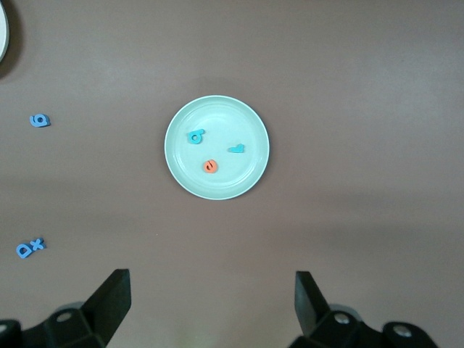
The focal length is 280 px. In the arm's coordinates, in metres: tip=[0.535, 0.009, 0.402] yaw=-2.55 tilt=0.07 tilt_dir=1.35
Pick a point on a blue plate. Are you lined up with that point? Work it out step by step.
Blue plate: pixel (216, 128)
Where the gripper would land: (236, 172)
Error right in the image ≈ -0.037 m
Error up in the image ≈ 0.086 m
Image right, in the arm's axes = (cos(yaw), sin(yaw)) = (cos(-2.55), sin(-2.55)) = (-0.830, -0.558)
Image up, in the arm's axes = (-sin(yaw), cos(yaw)) = (0.558, -0.830)
Move = error right × image right + error up × image up = -0.037 × (-0.830, -0.558) + 0.086 × (0.558, -0.830) = (0.079, -0.051) m
Goal = tip + move = (0.535, 0.009) + (0.079, -0.051) = (0.614, -0.042) m
Length of the move = √(0.079² + (-0.051)²) = 0.094 m
Lined up (within 0.02 m)? 0.094 ≥ 0.02, so no
